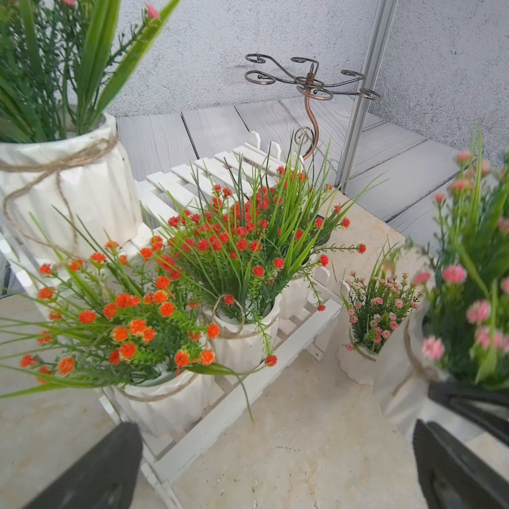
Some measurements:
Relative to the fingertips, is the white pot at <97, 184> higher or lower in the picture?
Higher.
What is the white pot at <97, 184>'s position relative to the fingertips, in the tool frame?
0.118 metres to the left, 0.047 metres up and 0.137 metres forward.
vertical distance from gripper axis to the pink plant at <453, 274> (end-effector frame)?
0.011 metres up.
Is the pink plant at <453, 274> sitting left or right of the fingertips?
Right.
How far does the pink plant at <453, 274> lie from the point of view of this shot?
Roughly 0.161 metres.
